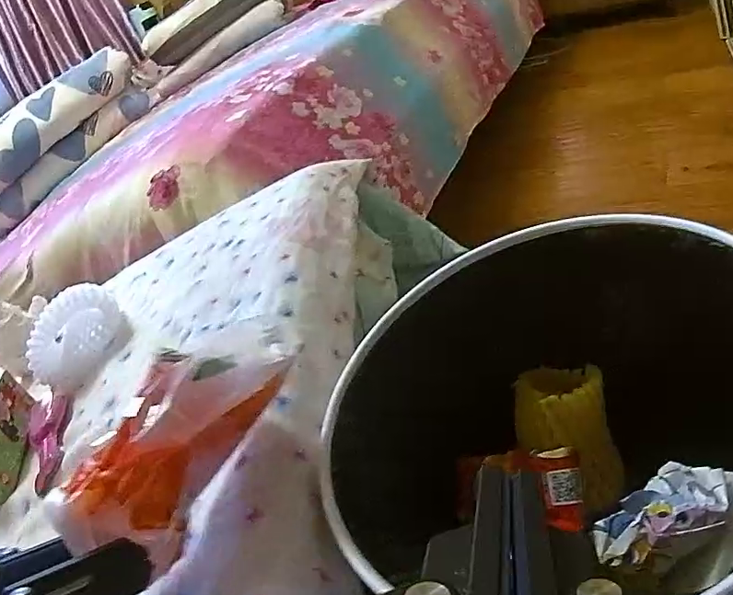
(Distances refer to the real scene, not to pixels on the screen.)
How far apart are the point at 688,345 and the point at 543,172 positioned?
1067 millimetres

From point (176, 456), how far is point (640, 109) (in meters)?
1.422

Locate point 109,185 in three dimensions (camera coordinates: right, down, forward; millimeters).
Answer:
(-447, -192, 893)

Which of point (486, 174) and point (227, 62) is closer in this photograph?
point (486, 174)

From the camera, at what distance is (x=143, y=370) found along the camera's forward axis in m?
0.318

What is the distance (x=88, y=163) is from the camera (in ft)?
5.016

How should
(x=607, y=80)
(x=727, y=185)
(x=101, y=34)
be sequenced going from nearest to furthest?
1. (x=727, y=185)
2. (x=607, y=80)
3. (x=101, y=34)

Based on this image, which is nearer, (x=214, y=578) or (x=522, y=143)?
(x=214, y=578)

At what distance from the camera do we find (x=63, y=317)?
14.46 inches

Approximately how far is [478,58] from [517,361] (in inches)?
48.04

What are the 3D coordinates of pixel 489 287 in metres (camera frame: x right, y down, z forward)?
(0.058, -0.005, 0.268)

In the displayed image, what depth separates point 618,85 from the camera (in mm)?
1426

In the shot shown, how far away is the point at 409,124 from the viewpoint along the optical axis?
39.50 inches

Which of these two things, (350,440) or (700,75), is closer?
(350,440)

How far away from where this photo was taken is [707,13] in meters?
1.650

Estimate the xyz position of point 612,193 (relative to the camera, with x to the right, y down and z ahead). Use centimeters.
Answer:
(48.6, -21.7, 105.8)

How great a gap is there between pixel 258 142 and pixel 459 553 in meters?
0.740

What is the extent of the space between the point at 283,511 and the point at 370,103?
2.800ft

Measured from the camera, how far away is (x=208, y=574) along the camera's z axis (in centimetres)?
17.0

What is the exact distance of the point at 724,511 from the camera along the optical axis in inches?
7.59

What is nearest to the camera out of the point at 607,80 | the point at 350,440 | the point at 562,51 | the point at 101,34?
the point at 350,440

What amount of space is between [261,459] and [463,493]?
0.111 meters

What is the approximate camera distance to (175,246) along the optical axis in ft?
1.490
